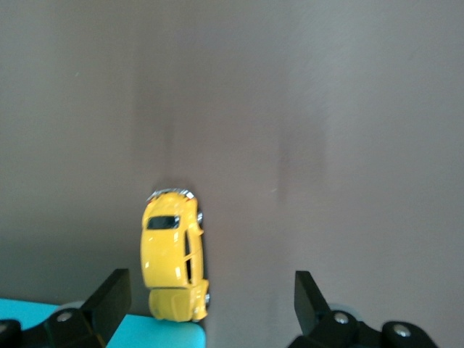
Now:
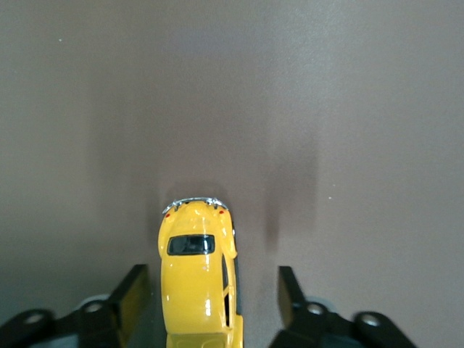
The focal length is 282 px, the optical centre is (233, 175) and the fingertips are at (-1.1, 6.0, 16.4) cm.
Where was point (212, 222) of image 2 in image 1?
[180, 207]
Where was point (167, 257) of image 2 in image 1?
[146, 231]
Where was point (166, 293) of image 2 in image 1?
[145, 258]
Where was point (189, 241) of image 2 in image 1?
[162, 220]
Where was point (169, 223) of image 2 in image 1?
[150, 207]
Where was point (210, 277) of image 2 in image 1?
[176, 246]
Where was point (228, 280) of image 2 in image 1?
[190, 249]
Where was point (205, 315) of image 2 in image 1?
[172, 274]
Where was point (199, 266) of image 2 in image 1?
[168, 237]
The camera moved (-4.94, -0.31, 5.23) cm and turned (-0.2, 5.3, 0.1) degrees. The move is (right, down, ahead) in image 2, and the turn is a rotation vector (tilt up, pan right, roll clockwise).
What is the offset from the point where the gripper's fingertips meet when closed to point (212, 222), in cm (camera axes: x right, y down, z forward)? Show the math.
In image 1: (180, 207)
Lens distortion: small
Corrected for the turn = (180, 207) rotated by (0.2, -5.3, -0.1) degrees = (153, 207)
Disparity in x = 153 - 212 = -59 px
Pixels from centre = 153 - 233 = -80 px
Depth = (focal length * move right - pixels from centre * move ahead) / disparity = (282 * (-4.94) - (-80) * 5.23) / (-59) = (-1393.08 - (-418.4)) / (-59) = -974.68 / (-59) = 16.5 cm
Right of the camera = (x - centre x) * depth / focal length = (212 - 233) * 16.5 / 282 = -1.2 cm
Down from the camera = (y - centre y) * depth / focal length = (222 - 175) * 16.5 / 282 = 2.8 cm
Offset = (right, down, depth) - fingertips = (-1.2, 2.8, 16.5) - (-1.1, 6.0, 16.4) = (-0.1, -3.2, 0.1) cm
Would the fingertips close on that exact spot? no
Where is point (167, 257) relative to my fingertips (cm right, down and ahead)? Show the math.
In image 1: (146, 231)
Lens distortion: small
Corrected for the turn = (146, 231) rotated by (0.2, -5.3, -0.1) degrees = (117, 232)
Disparity in x = 117 - 167 = -50 px
Pixels from centre = 117 - 233 = -116 px
Depth = (focal length * move right - pixels from centre * move ahead) / disparity = (282 * (-4.94) - (-116) * 5.23) / (-50) = (-1393.08 - (-606.68)) / (-50) = -786.4 / (-50) = 15.7 cm
Right of the camera = (x - centre x) * depth / focal length = (167 - 233) * 15.7 / 282 = -3.7 cm
Down from the camera = (y - centre y) * depth / focal length = (257 - 175) * 15.7 / 282 = 4.6 cm
Offset = (right, down, depth) - fingertips = (-3.7, 4.6, 15.7) - (-1.1, 6.0, 16.4) = (-2.6, -1.4, -0.7) cm
Would the fingertips close on that exact spot? maybe
